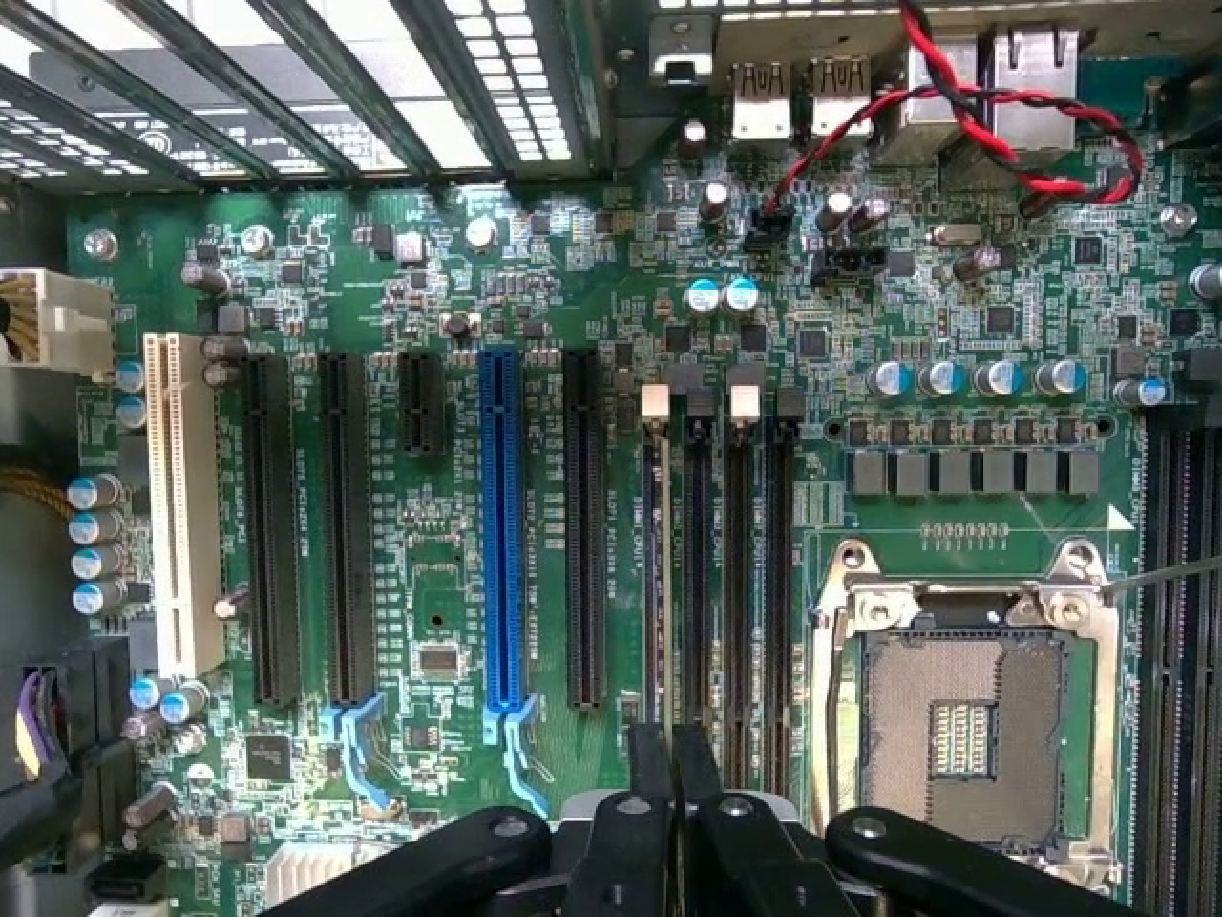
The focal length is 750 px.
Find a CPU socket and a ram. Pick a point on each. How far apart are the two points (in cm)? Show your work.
CPU socket: at (976, 736), depth ≈ 19.0 cm
Ram: at (655, 572), depth ≈ 19.2 cm
Difference across the image ≈ 9.2 cm
Depth difference = 19.2 − 19.0 = 0.2 cm
Distance = √(difference across the image² + depth difference²) = √(9.2² + 0.2²) = 9.2 cm
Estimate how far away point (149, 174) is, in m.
0.182
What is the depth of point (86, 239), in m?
0.195
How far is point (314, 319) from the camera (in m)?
0.194
